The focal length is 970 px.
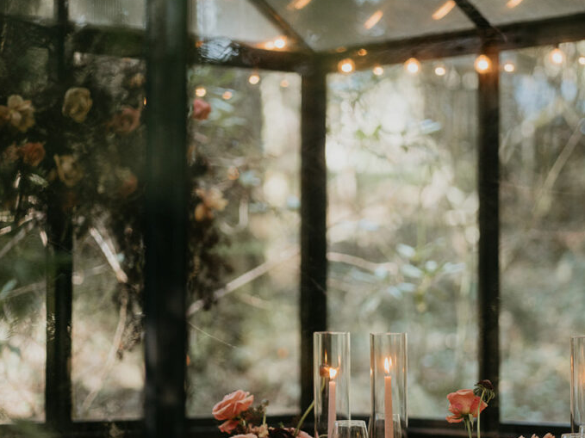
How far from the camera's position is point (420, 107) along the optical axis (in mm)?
4943

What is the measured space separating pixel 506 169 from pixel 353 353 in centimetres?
138

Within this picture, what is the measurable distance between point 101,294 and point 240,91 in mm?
1496

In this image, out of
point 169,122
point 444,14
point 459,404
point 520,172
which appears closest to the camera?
point 169,122

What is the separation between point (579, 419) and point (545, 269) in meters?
3.15

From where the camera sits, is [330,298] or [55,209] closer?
[55,209]

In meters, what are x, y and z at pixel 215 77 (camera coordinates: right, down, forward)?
(-0.32, -0.60, 4.15)

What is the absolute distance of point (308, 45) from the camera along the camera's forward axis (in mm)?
4160

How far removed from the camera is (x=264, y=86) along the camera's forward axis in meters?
4.19

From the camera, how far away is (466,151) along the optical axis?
4.48m

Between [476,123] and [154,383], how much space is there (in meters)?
3.01

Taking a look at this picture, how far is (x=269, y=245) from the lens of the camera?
422 cm

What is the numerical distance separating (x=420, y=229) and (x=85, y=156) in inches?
107

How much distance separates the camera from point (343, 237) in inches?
209

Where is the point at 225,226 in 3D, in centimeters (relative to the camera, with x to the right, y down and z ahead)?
(-28, 3, 411)

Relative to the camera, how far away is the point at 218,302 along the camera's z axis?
13.6 feet

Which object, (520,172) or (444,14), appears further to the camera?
(520,172)

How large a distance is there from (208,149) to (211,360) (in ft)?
2.97

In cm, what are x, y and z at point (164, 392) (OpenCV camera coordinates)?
(-16, 22, 123)

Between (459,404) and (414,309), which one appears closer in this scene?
(459,404)

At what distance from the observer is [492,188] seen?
3947 millimetres

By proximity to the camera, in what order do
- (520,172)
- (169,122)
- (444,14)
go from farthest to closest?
(520,172) → (444,14) → (169,122)

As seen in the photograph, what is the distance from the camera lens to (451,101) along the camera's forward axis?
4.50 meters
